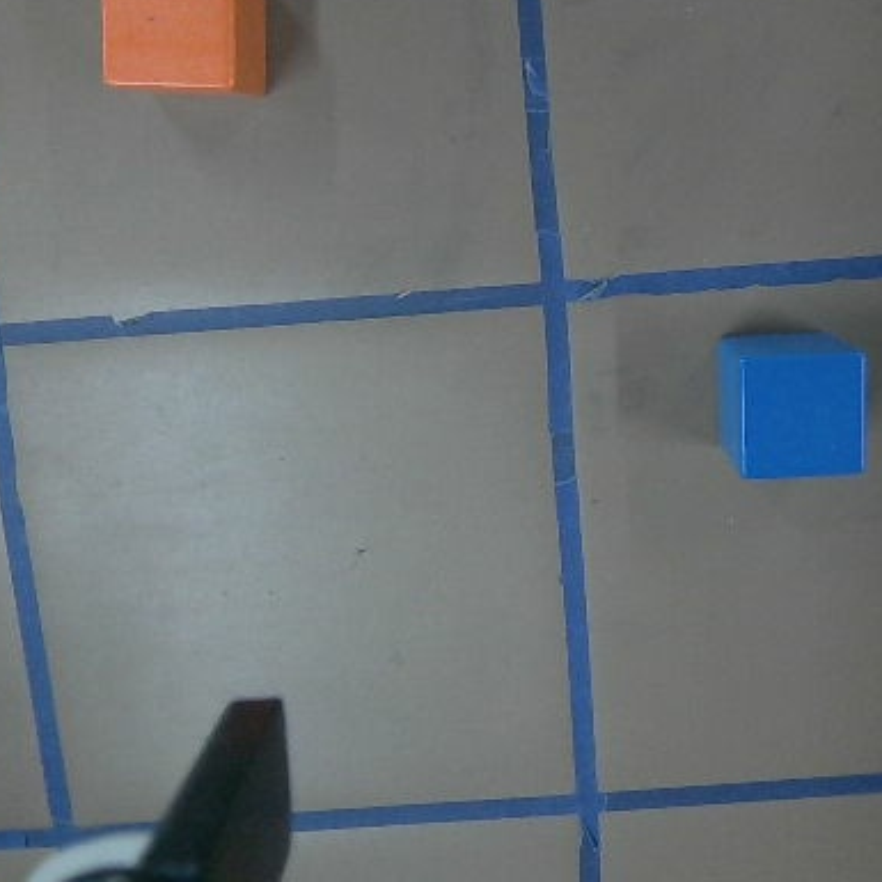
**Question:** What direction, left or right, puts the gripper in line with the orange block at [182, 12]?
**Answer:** Left.

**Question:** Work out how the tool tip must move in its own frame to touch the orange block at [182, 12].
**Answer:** 139 mm left, 149 mm up, 251 mm forward.

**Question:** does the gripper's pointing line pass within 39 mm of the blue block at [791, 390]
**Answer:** No.

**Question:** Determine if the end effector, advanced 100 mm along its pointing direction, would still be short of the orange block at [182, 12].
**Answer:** Yes.

